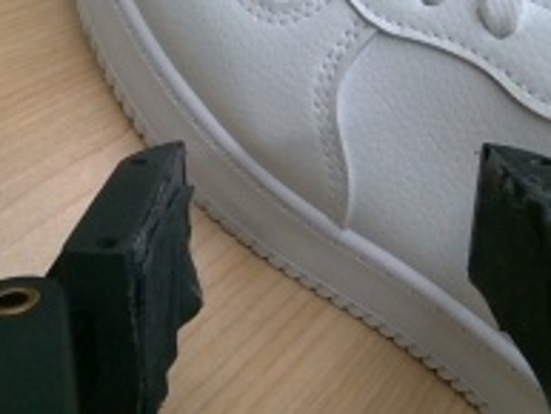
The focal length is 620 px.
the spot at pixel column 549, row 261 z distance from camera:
81 millimetres
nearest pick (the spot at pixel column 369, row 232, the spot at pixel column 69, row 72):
The spot at pixel column 369, row 232
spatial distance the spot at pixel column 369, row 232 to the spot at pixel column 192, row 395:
58 millimetres
